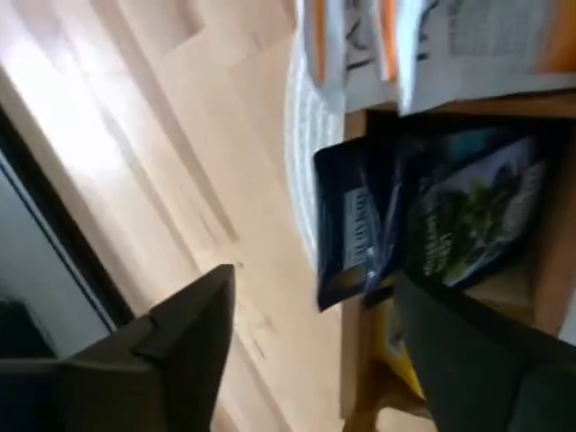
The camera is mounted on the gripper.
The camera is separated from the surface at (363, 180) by 0.124 m.
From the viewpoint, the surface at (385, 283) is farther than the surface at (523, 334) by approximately 0.074 m.
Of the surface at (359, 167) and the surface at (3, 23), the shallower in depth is the surface at (359, 167).
